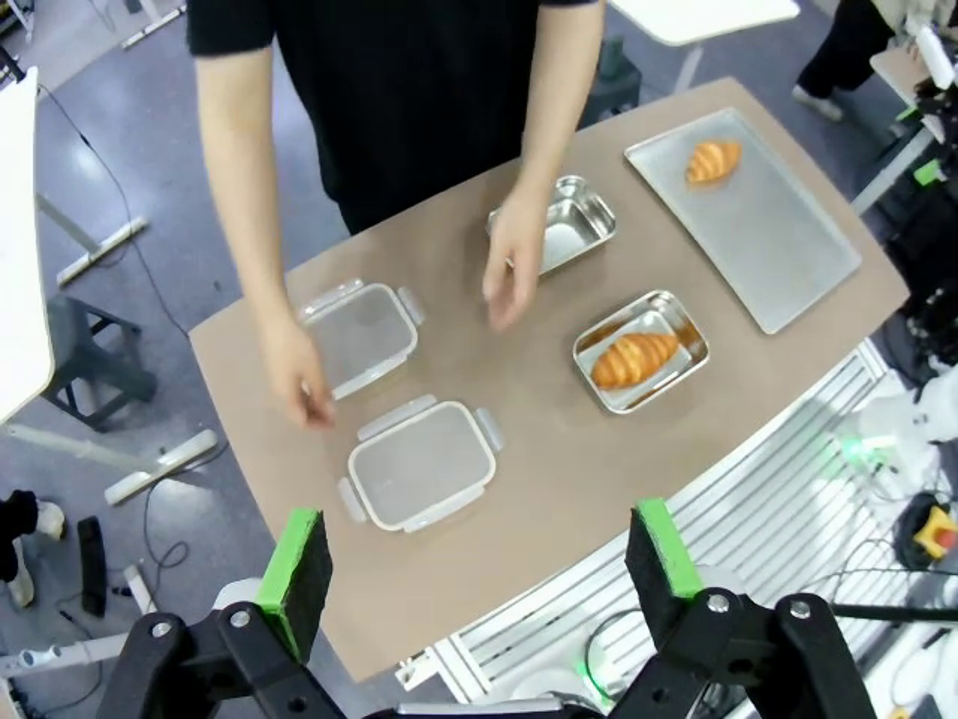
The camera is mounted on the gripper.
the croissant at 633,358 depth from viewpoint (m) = 0.74
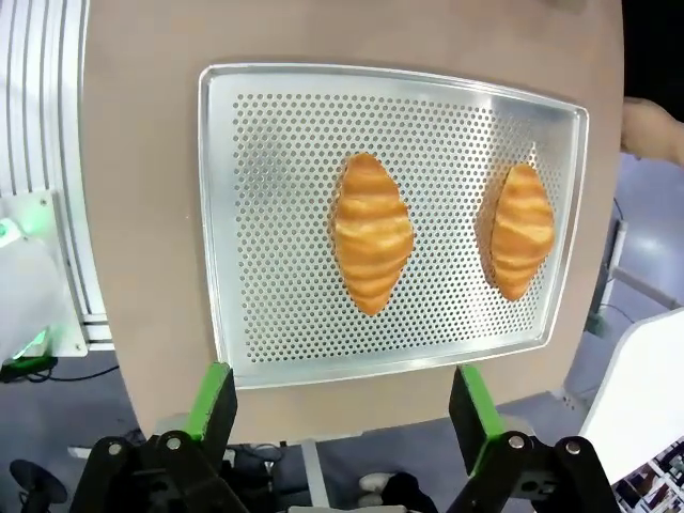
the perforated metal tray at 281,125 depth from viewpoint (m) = 0.31
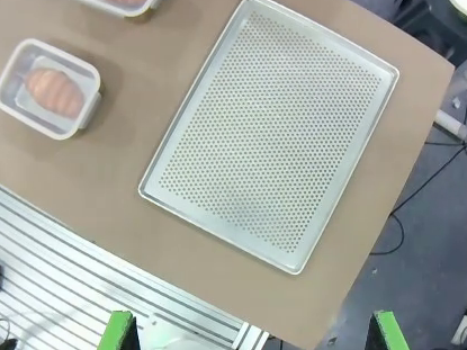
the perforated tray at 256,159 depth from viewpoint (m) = 0.68
